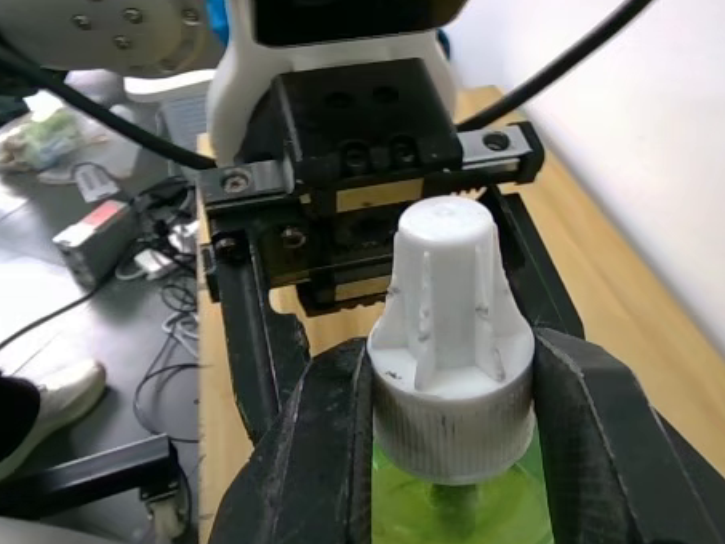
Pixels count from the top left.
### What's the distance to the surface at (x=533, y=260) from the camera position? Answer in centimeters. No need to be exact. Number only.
15

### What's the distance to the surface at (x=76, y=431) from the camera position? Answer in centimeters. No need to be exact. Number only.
113

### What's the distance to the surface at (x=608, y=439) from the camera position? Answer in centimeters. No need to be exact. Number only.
7

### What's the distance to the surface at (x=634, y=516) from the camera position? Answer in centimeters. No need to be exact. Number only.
6

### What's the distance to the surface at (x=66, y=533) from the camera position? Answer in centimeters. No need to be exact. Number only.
36

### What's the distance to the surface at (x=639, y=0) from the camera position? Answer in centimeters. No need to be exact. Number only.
17

